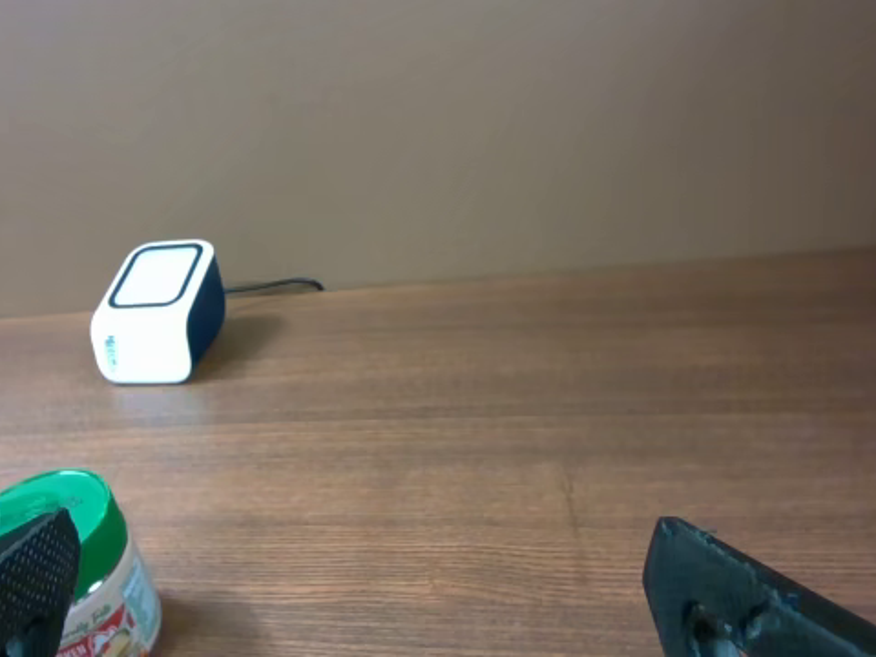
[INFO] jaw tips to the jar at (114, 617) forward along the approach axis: 3.8 in
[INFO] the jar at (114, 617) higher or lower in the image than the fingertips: lower
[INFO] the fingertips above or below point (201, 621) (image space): above
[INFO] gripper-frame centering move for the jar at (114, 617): left by 4.0 in, down by 5.4 in
